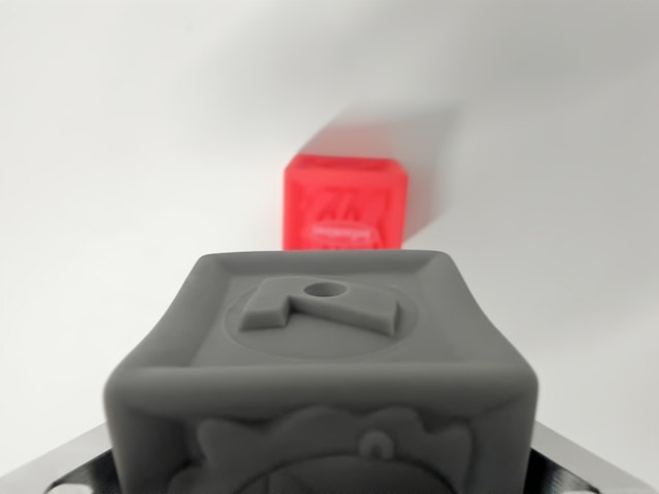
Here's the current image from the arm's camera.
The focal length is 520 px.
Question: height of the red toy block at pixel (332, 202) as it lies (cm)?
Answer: Its top is 5.1 cm up.

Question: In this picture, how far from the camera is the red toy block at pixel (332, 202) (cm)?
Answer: 23.0 cm from the camera.

